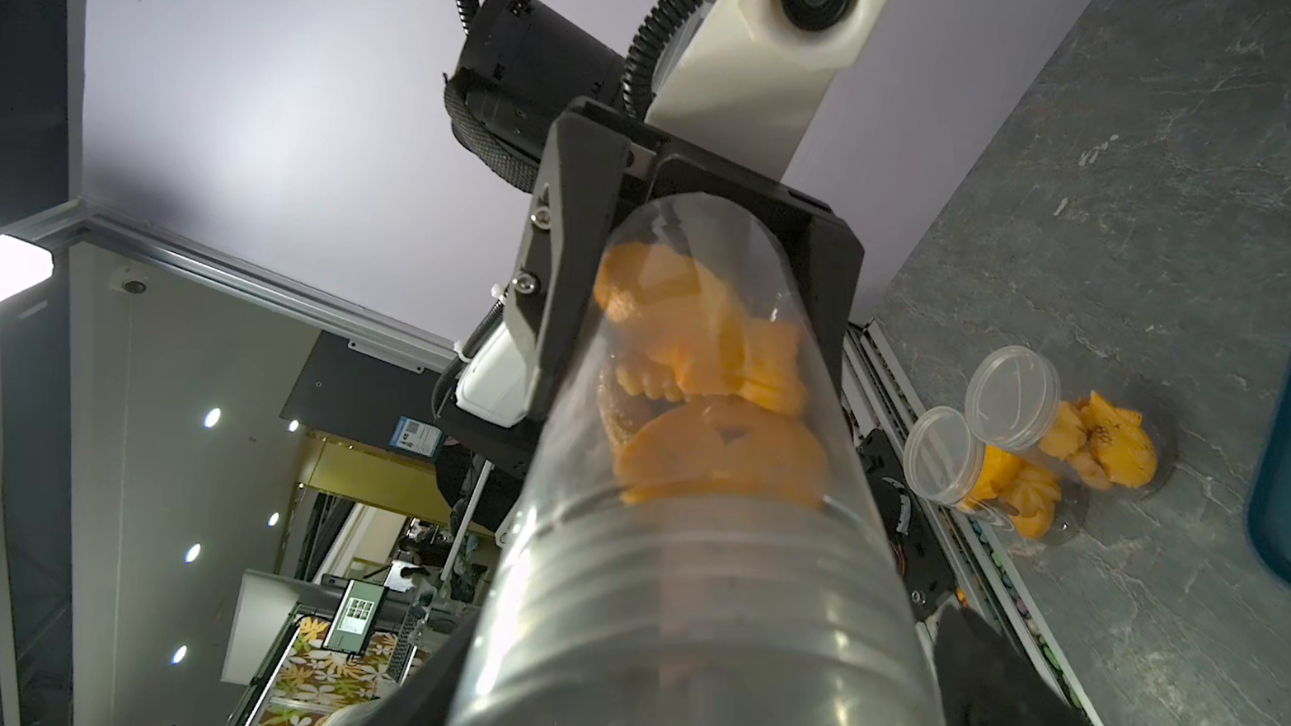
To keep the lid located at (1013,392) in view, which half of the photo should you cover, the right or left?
Left.
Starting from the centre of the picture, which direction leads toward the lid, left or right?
Right.
